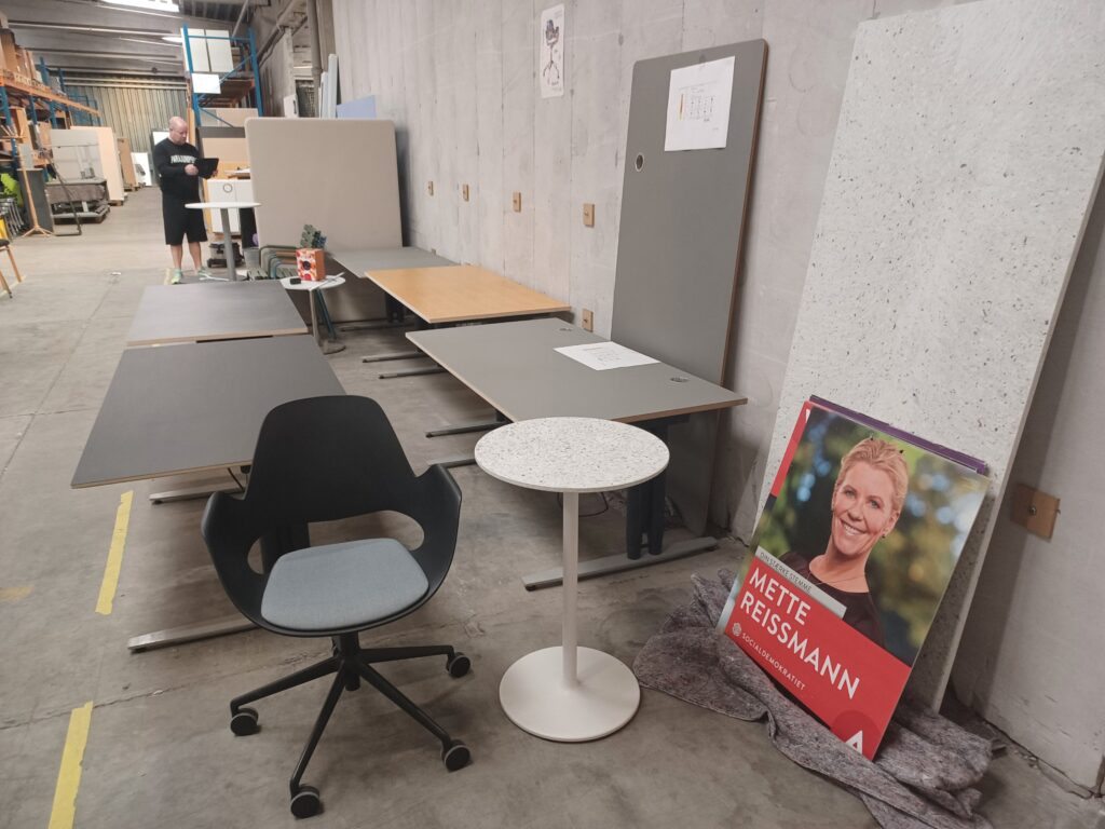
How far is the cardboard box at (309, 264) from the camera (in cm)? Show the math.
Edge pixels: (310, 248), (310, 281)
Actual span ≈ 25.3 cm
Span in the image = 281 − 248 = 33 px
Focal length ≈ 800 px
Distance = focal length × actual span ÷ span in the image = 800 × 25.3 ÷ 33 = 613.3 cm
